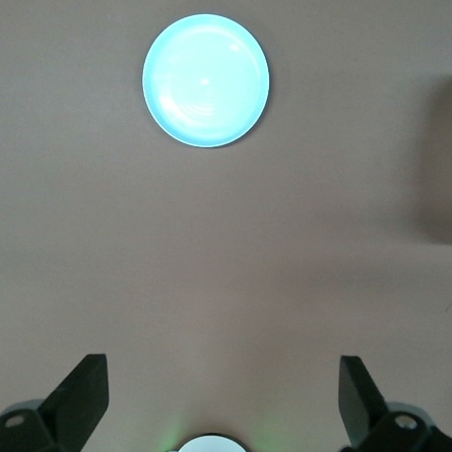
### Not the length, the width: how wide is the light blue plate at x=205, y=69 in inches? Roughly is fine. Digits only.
7

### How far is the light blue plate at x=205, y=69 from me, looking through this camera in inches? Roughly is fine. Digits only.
23

